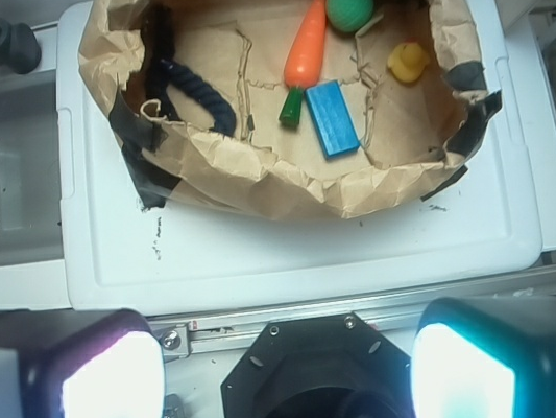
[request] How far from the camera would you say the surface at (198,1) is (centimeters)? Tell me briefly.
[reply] Roughly 29.4 cm.
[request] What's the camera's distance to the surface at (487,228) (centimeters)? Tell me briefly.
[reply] Depth: 28.8 cm.
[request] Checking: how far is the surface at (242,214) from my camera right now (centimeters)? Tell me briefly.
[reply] Roughly 29.0 cm.
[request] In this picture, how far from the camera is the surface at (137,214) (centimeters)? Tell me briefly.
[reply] Estimated at 29.1 cm.
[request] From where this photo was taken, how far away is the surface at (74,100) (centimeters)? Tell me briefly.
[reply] Looks like 30.0 cm.
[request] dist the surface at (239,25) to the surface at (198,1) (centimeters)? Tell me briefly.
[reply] Estimated: 4.0 cm.
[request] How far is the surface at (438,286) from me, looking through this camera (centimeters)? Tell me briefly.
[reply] 28.5 cm from the camera.
